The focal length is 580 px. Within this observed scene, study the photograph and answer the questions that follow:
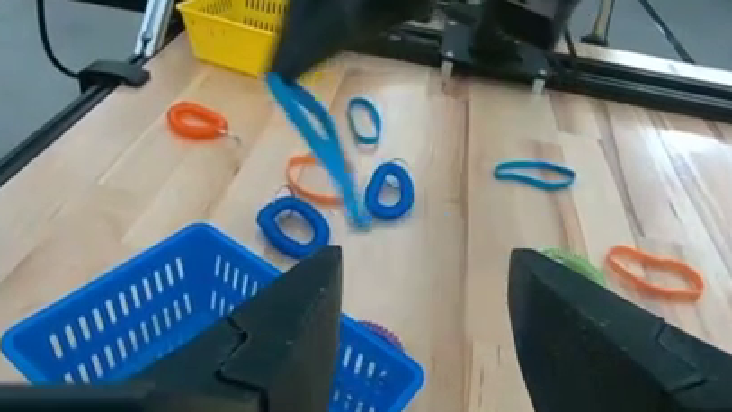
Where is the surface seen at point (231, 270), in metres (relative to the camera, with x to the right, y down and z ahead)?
(-0.074, 0.035, 0.325)

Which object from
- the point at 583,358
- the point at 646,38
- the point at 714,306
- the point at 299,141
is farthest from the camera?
the point at 646,38

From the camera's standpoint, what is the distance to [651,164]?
56.3cm

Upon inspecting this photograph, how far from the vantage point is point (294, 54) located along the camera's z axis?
0.763 feet

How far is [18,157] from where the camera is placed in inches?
17.61

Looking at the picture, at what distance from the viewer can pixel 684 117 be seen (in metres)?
0.661

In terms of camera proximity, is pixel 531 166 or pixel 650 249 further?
pixel 531 166

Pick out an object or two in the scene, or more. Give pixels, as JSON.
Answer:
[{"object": "blue band", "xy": [321, 157]}]

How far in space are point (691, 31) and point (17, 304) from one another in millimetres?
4142

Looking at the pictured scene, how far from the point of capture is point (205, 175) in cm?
45.8

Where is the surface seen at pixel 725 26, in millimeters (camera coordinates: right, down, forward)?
(2430, -1213, 3758)

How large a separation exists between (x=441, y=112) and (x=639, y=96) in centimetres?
25.6

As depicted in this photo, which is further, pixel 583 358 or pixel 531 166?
pixel 531 166

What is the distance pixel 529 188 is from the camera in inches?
19.79

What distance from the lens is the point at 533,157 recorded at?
1.778ft

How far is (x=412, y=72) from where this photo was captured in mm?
655

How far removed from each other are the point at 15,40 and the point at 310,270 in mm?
2768

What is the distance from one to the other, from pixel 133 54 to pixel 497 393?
1.592 ft
